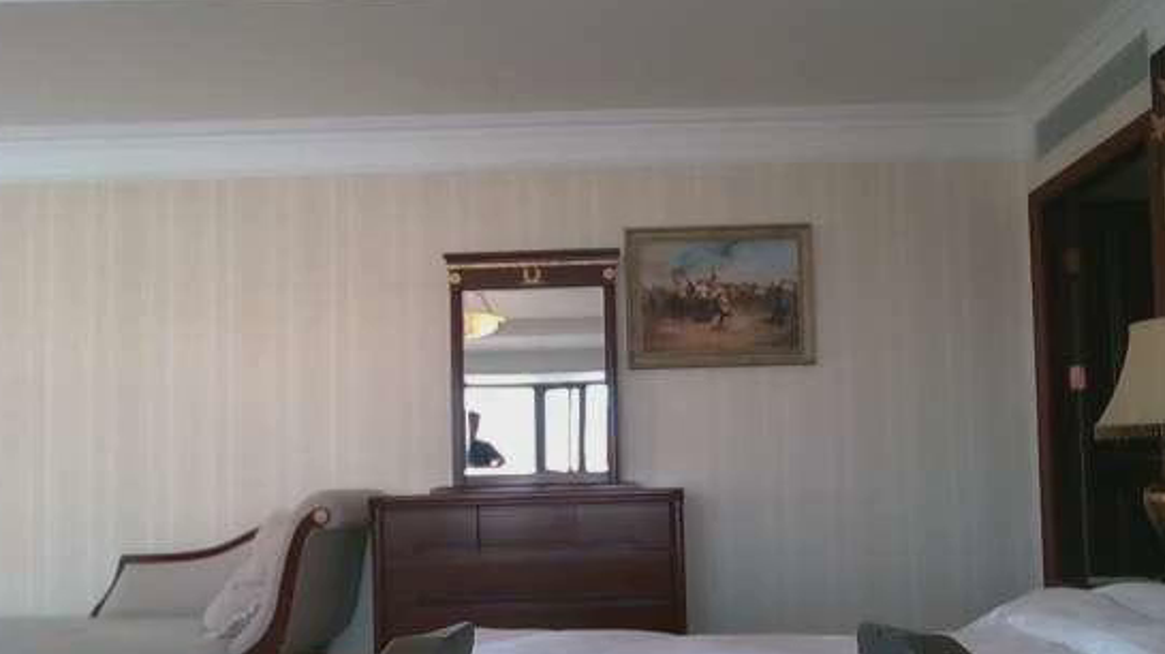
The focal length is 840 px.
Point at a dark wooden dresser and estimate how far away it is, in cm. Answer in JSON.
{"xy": [567, 554], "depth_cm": 306.5}
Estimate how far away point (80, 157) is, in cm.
357.2
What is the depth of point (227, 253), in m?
3.565
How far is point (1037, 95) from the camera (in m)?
3.414
